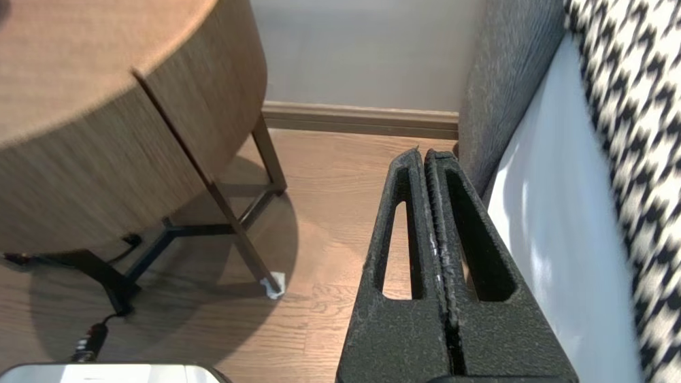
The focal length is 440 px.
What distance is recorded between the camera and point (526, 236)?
430 mm

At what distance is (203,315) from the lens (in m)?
0.923

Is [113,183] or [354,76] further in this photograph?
[354,76]

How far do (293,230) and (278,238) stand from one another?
3.8 cm

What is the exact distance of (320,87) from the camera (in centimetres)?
106.8

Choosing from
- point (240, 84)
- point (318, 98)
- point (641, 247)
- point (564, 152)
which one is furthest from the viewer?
point (318, 98)

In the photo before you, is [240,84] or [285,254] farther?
[285,254]

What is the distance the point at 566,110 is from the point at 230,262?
0.798 m

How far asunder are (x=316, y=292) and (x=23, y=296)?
0.623 meters

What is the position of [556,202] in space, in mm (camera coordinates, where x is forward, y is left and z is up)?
(374, -193, -10)

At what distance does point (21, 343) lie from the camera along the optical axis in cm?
91.8

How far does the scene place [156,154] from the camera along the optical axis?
40.5cm

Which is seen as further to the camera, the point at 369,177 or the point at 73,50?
the point at 369,177

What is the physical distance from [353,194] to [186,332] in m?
0.467

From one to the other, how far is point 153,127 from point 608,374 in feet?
1.312

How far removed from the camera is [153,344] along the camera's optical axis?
0.899 m

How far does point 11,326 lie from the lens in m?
0.941

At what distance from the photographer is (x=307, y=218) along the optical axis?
103.5cm

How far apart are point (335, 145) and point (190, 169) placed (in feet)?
2.393

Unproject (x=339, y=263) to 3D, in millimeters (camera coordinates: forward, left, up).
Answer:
(958, 0, -157)

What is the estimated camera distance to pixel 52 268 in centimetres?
100.6

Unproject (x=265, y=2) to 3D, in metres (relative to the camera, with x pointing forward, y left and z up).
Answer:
(0.875, 0.147, 0.375)

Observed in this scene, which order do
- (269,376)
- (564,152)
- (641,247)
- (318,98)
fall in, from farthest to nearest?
(318,98) > (269,376) > (564,152) > (641,247)
